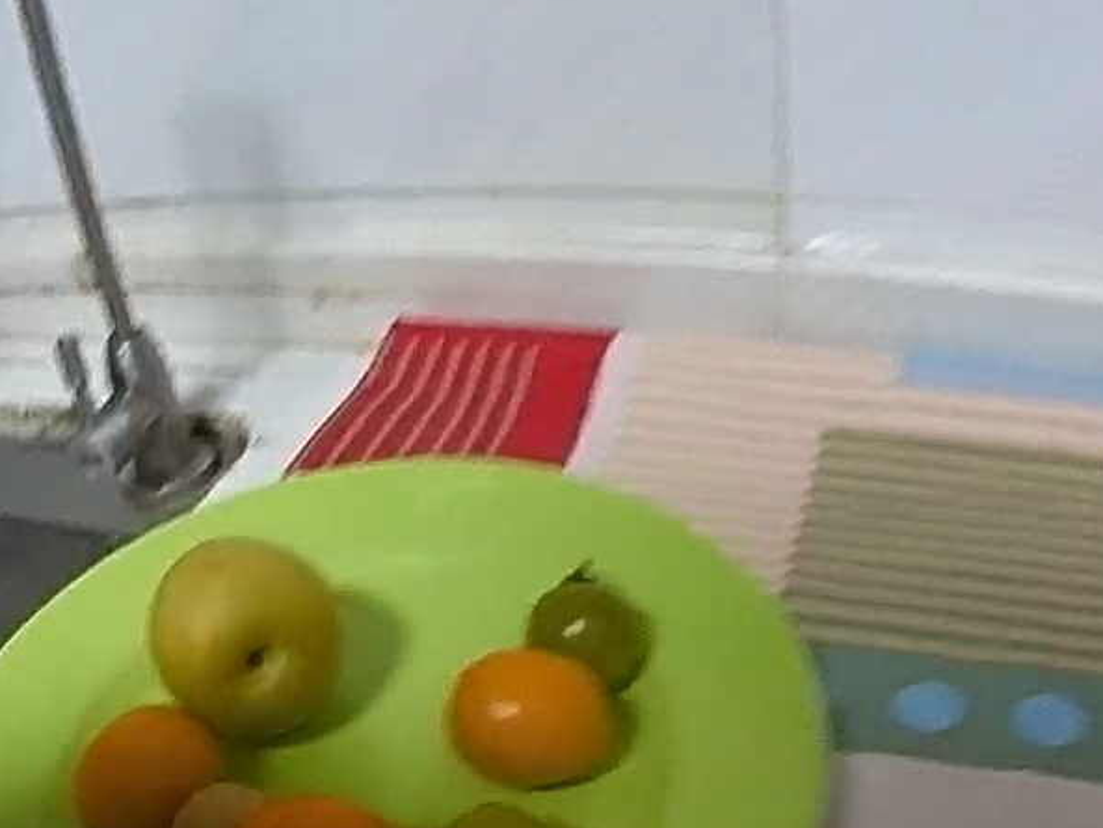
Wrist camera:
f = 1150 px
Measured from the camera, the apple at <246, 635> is 0.258 m away.
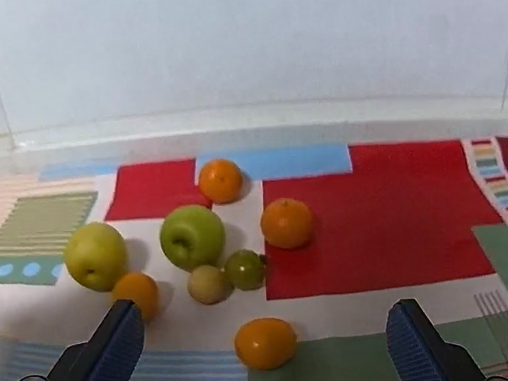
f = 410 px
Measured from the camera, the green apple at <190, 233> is 0.283 m away.
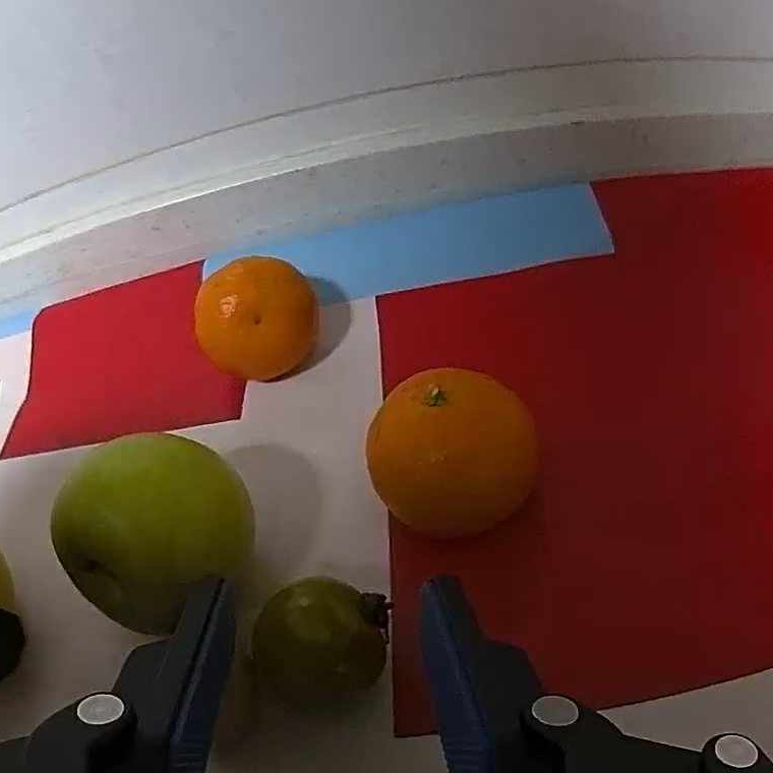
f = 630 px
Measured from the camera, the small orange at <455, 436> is 0.136 m away.
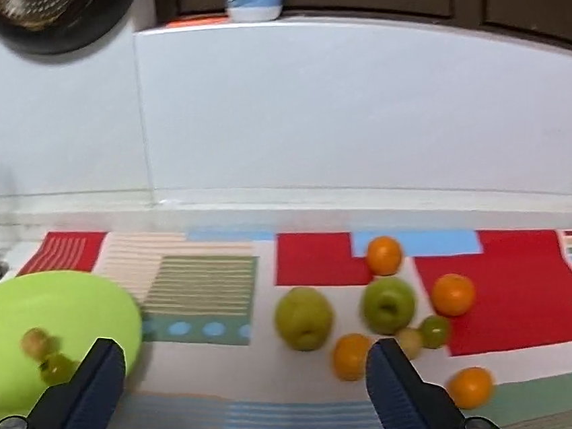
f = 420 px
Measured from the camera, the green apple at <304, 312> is 0.314 m away.
